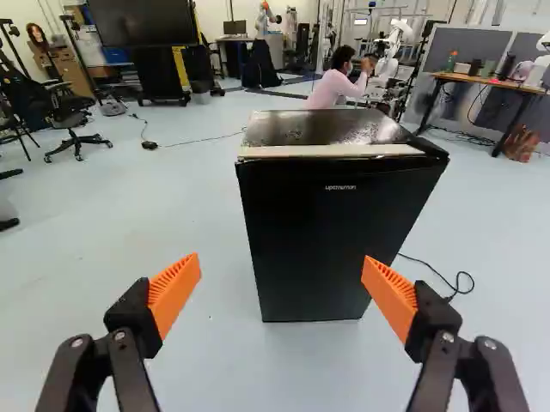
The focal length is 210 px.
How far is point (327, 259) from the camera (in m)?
0.650
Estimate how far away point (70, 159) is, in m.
2.241
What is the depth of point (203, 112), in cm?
363.3
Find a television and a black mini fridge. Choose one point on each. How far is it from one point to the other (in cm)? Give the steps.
Television: at (142, 21), depth ≈ 281.2 cm
Black mini fridge: at (331, 241), depth ≈ 59.3 cm
Offset across the image ≈ 357.1 cm
Depth offset = 281.2 − 59.3 = 221.9 cm
Straight-line distance = √(offset across the image² + depth offset²) = √(357.1² + 221.9²) = 420.4 cm
